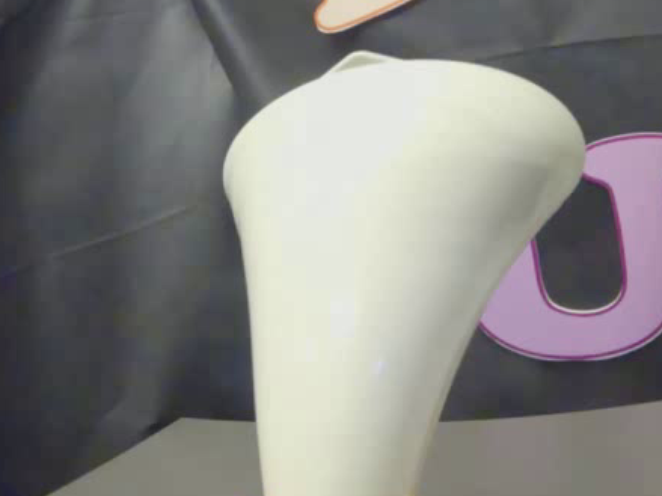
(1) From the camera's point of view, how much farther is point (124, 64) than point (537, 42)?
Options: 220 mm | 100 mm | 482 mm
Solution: 100 mm
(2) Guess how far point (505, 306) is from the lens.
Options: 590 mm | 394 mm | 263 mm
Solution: 590 mm
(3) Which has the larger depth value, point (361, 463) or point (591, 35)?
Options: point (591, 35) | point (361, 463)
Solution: point (591, 35)
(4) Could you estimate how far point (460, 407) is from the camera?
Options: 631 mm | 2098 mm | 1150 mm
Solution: 631 mm
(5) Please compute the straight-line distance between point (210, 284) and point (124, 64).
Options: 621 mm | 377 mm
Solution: 377 mm
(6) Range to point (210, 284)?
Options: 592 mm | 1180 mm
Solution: 592 mm
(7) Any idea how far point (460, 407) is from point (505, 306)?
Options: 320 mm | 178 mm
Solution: 178 mm
